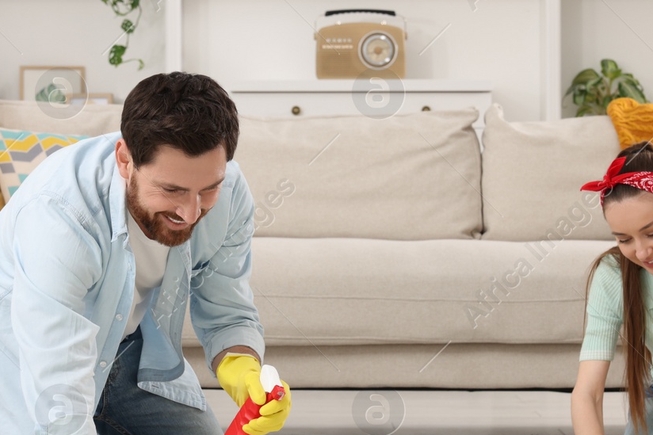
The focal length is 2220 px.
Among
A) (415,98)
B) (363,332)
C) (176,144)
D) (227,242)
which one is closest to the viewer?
(176,144)

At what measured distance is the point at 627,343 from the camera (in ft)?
12.4

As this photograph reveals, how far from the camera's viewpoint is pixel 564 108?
27.8ft

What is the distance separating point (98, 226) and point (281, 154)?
321 cm

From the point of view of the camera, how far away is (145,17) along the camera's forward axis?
8.40 metres

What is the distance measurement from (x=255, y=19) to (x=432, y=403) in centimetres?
362

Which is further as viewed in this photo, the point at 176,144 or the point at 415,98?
the point at 415,98

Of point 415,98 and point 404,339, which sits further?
point 415,98

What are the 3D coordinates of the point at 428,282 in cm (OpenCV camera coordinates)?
(23, 14, 494)

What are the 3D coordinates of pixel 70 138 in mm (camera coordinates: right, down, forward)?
(-673, -208, 5818)

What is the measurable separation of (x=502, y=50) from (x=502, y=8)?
16 cm

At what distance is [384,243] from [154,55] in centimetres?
344

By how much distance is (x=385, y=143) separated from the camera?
242 inches

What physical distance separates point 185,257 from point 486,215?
119 inches

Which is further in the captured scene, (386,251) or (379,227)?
(379,227)

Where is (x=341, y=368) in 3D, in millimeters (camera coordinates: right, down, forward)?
(33, 337, 4948)

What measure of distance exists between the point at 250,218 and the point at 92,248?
542mm

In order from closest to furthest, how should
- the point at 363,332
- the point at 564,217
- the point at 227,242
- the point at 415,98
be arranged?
the point at 227,242 < the point at 363,332 < the point at 564,217 < the point at 415,98

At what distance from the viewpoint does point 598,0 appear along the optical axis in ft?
27.9

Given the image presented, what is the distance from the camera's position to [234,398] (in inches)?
122

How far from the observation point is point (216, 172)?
265 cm

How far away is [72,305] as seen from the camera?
2.78 m

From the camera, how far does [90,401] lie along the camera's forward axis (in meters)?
2.70
